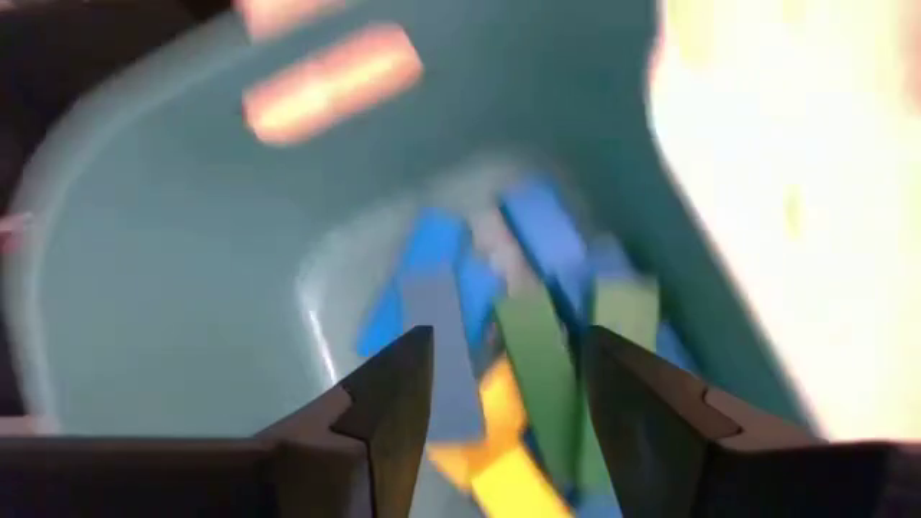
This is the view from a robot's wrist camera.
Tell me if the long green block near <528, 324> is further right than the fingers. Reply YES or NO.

YES

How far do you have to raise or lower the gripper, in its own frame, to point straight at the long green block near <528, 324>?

In the gripper frame, the vertical correction needed to align with the long green block near <528, 324> is 1.4 inches down.

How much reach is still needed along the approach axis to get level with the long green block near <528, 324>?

The long green block near <528, 324> is 2.8 inches ahead.

